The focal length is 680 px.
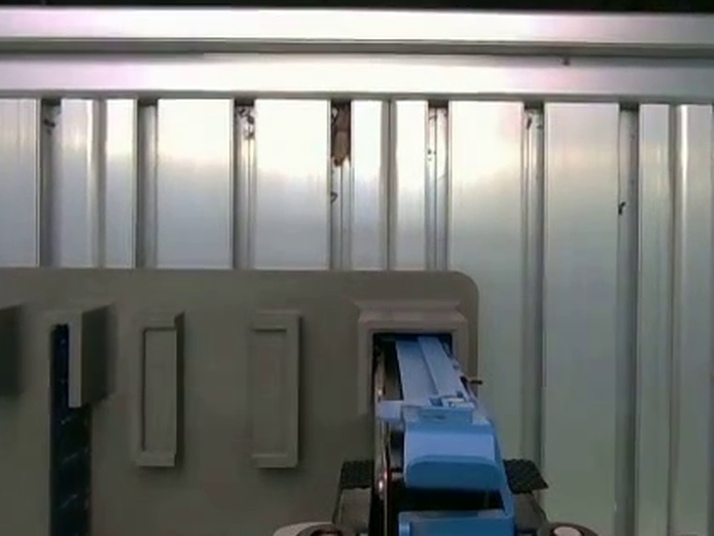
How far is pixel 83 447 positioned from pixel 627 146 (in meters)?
0.254

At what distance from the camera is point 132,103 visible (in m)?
0.282

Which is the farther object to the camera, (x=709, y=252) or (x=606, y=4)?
(x=606, y=4)

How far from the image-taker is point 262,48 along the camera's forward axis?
27.9 cm

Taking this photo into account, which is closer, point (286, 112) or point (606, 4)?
point (286, 112)

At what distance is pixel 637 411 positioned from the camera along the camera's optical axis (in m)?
0.281

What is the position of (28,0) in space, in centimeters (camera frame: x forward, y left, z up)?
(111.7, 54.2, 44.1)

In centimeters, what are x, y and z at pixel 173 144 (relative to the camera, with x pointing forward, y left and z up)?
(28.1, 7.5, 5.1)

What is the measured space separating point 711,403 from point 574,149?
0.400ft

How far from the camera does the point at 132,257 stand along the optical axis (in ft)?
0.931

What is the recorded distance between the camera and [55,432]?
0.847 feet

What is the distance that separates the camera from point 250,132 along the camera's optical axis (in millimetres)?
284

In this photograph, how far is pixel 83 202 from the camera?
0.284 m

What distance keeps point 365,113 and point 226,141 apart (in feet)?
0.191

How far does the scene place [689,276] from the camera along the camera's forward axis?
27.8 centimetres

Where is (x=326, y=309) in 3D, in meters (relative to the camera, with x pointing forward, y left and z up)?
(0.274, 0.012, -0.016)

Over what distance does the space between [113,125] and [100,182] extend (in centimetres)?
2.4

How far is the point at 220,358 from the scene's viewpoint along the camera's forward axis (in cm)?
27.6

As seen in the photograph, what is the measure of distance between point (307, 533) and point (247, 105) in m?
0.204

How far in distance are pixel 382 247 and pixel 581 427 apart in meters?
0.112

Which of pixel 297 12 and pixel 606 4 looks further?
pixel 606 4
